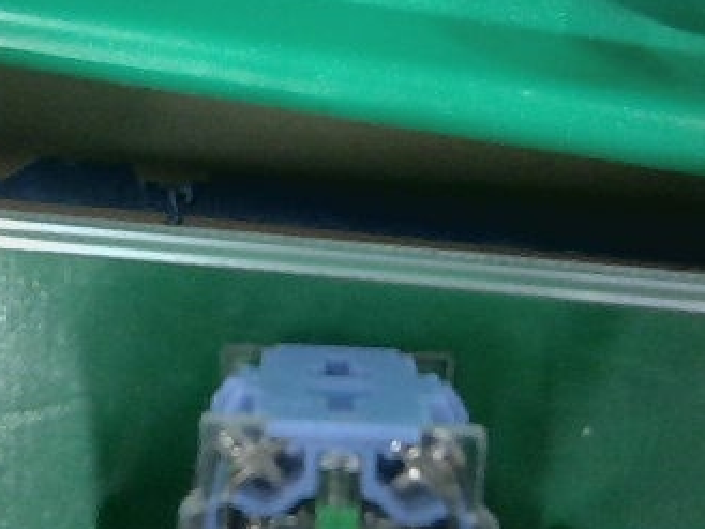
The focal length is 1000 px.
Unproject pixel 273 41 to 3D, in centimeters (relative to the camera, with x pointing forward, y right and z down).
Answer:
(17.7, -1.4, -4.0)

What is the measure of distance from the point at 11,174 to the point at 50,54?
0.04 m

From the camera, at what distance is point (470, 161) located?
8.08 inches

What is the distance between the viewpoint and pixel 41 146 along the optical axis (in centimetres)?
20.1

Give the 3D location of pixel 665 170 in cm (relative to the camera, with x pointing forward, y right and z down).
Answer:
(20.7, 6.2, -1.9)

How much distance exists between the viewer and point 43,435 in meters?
0.15

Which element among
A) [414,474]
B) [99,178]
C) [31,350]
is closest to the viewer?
[414,474]

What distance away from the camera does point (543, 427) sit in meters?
0.15

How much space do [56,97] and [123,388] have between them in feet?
0.27

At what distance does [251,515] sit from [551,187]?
10.9 centimetres

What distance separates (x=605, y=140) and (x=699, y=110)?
0.02 m

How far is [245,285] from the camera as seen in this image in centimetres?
14.1

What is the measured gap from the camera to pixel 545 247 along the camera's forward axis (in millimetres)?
209

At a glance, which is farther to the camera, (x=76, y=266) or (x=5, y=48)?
(x=5, y=48)

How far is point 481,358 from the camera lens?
145 millimetres

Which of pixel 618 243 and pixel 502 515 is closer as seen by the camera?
pixel 502 515

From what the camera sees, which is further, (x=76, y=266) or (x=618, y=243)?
(x=618, y=243)

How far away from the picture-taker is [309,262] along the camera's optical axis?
0.469 ft

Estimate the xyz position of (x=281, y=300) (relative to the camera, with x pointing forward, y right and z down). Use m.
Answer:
(0.141, -0.010, 0.005)

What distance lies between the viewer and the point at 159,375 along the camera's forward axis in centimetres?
14.4

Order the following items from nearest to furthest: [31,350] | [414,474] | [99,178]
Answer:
[414,474], [31,350], [99,178]

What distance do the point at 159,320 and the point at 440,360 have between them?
0.04 meters
